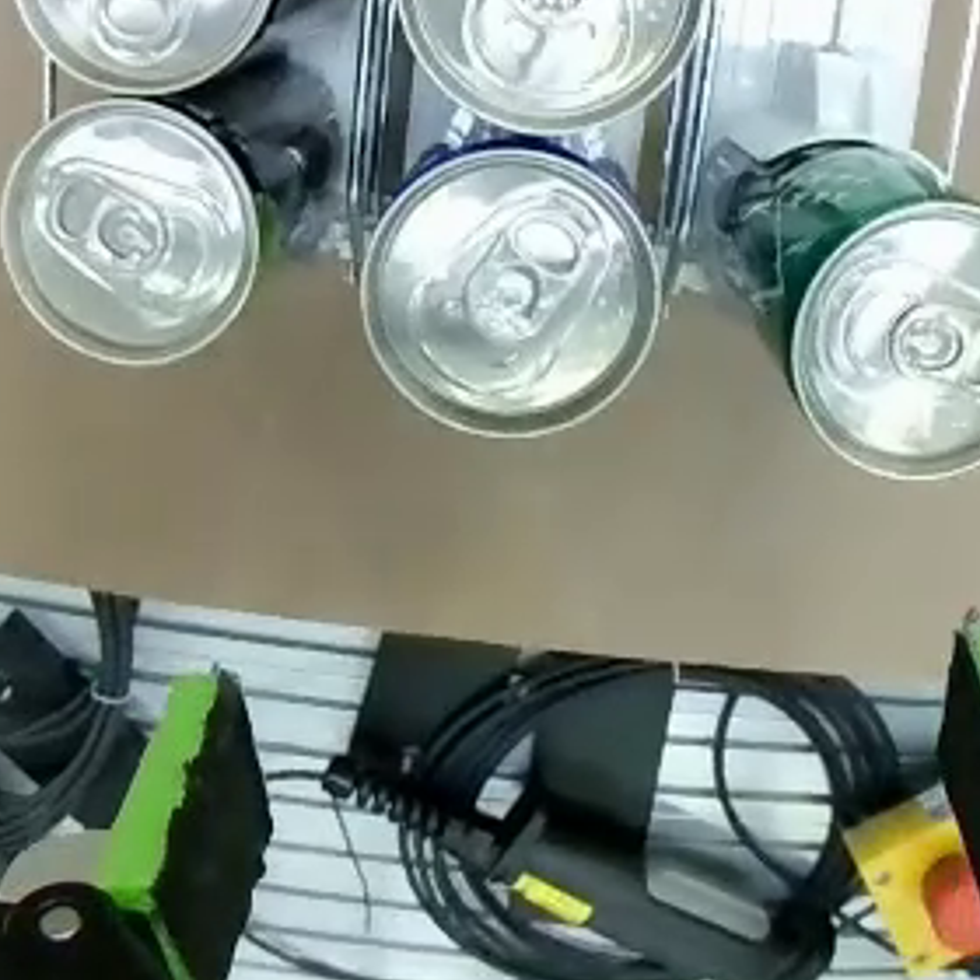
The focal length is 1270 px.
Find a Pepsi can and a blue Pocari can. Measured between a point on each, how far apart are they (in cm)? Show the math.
Pepsi can: at (127, 222), depth ≈ 23.2 cm
Blue Pocari can: at (505, 295), depth ≈ 21.7 cm
Difference in the image plane ≈ 7.3 cm
Depth difference = 23.2 − 21.7 = 1.5 cm
Total distance = √(difference in the image plane² + depth difference²) = √(7.3² + 1.5²) = 7.5 cm
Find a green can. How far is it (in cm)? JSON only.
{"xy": [925, 330], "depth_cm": 21.7}
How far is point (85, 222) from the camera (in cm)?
23.4
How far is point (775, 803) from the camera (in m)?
0.582
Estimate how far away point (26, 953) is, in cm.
9.4
